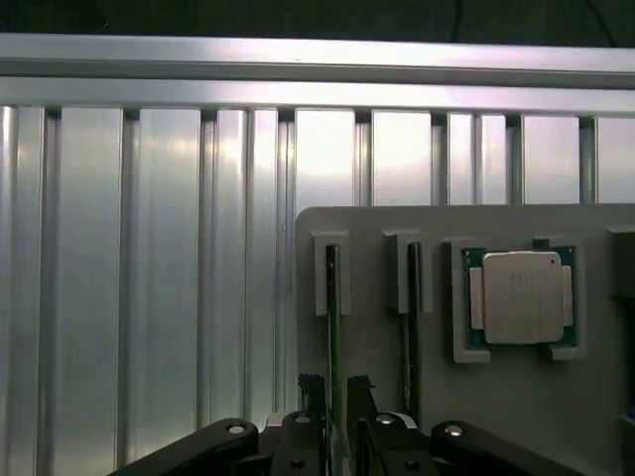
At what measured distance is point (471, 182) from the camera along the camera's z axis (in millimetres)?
204

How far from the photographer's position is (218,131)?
20.3 cm

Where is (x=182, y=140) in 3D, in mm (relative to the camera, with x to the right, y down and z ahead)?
(-70, -53, 202)

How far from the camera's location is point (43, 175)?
0.20 metres

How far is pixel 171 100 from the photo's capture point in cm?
20.1

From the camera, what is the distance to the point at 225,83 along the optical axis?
0.20 m

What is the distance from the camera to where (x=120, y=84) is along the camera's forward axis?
0.659 ft

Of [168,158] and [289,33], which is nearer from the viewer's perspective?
[168,158]

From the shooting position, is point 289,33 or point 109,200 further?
point 289,33

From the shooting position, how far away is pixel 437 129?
0.679 feet

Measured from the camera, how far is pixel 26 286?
0.647 ft

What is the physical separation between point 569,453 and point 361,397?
0.462 feet

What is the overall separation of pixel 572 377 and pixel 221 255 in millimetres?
187

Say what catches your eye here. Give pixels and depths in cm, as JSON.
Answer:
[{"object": "grey holder", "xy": [377, 223], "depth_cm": 19.5}, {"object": "ram", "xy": [331, 297], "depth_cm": 17.1}, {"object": "processor chip", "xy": [521, 297], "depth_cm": 18.0}]

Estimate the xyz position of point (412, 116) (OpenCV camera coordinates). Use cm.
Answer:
(5.0, -6.6, 20.4)

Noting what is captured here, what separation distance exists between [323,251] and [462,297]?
70 mm

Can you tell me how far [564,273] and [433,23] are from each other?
1.10 m
